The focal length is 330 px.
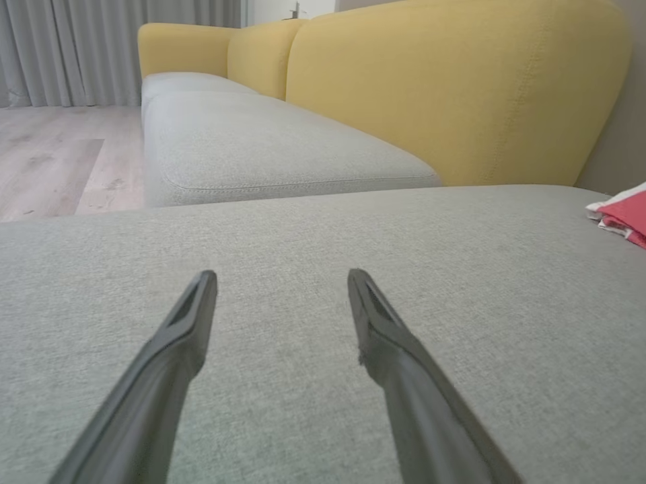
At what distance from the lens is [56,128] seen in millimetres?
2041

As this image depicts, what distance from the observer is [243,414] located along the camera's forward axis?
0.130 metres

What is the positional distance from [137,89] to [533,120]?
3.452m

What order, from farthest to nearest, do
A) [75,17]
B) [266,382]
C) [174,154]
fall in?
[75,17] > [174,154] > [266,382]

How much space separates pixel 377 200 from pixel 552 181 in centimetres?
57.2

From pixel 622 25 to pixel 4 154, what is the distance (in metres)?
2.354

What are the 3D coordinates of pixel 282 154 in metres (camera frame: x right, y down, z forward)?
(-0.074, -0.158, 0.591)

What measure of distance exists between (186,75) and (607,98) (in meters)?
2.018

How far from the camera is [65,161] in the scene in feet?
4.860

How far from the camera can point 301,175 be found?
0.555m

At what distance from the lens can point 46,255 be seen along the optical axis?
20.9 centimetres

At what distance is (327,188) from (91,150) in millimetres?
1714

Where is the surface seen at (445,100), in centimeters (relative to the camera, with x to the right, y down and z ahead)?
(25.9, -30.2, 74.2)

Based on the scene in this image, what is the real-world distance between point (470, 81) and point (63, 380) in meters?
0.784

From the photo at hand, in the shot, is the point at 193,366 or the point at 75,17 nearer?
the point at 193,366

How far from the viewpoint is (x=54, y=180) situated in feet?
4.151

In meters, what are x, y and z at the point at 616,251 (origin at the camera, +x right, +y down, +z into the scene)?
(0.272, 0.009, 0.327)

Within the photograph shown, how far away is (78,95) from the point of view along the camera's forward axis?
2.796m

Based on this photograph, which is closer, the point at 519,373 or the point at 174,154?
the point at 519,373

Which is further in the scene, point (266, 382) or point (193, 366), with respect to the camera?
point (266, 382)

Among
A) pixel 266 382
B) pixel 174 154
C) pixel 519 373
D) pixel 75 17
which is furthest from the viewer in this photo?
pixel 75 17

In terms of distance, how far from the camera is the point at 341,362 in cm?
16.1

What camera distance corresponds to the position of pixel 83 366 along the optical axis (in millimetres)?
136
